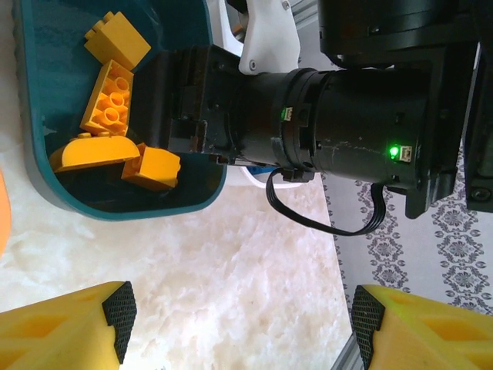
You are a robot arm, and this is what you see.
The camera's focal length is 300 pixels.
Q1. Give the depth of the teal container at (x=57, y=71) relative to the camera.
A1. 9.7 inches.

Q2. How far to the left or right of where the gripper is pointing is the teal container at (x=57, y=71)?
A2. 6.1 inches to the left.

